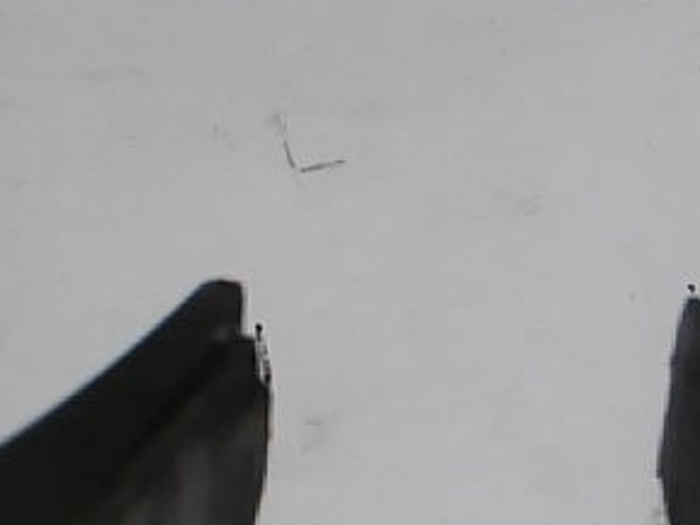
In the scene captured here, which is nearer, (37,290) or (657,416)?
(657,416)

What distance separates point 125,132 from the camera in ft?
1.512

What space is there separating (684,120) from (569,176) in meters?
0.052

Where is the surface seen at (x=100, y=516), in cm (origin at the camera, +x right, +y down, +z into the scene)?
(-1.5, 1.6, 8.1)

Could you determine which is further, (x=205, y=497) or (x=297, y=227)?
(x=297, y=227)

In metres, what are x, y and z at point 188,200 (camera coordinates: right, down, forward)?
(-0.059, -0.023, 0.447)

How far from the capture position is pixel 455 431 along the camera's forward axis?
403 mm

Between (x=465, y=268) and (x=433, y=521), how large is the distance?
0.088 m

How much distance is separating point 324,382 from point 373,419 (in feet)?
0.068

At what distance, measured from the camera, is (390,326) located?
0.420 m

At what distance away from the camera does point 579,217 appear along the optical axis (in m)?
0.433

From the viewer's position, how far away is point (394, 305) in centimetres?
42.4

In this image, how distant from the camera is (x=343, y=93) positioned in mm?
464

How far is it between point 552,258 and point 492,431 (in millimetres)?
66

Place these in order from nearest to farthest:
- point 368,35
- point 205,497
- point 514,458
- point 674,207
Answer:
point 205,497 < point 514,458 < point 674,207 < point 368,35

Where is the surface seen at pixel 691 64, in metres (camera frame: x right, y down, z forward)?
(0.135, -0.078, 0.459)

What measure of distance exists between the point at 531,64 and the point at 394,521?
0.183 metres

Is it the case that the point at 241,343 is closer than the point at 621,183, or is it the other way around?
the point at 241,343

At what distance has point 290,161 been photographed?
1.485ft

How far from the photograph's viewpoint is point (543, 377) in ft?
1.339

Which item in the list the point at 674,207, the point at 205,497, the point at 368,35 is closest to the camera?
the point at 205,497

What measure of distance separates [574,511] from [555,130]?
143 millimetres

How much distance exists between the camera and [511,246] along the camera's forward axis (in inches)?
16.94
